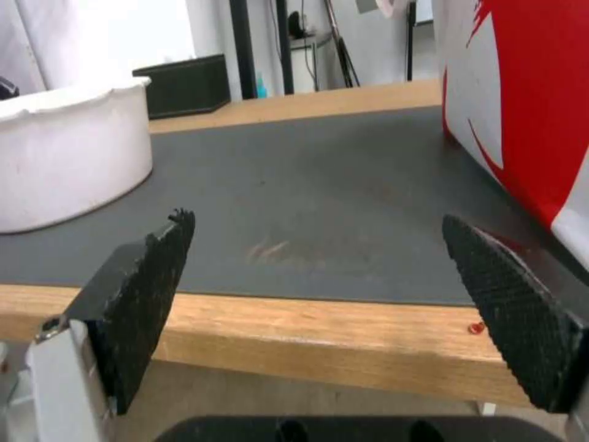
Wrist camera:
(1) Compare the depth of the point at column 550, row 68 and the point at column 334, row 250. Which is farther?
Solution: the point at column 334, row 250
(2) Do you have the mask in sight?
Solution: no
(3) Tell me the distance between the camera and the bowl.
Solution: 29.8 cm
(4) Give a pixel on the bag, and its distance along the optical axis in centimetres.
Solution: column 527, row 105, 17.2 cm
